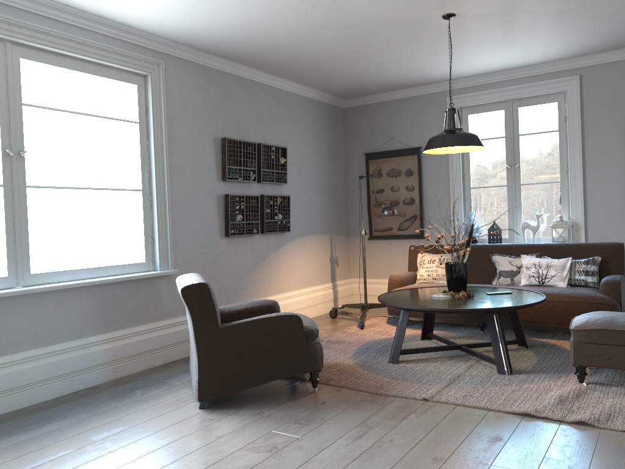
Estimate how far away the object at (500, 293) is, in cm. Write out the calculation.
Edges: (486, 293), (512, 292)
Physical size: about 21.6 cm
Size in the image = sqrt((512 - 486)^2 + (293 - 292)^2) = 26 px
Focal length: about 540 px
Distance = focal length * physical size / size in the image = 540 * 21.6 / 26 = 448.6 cm
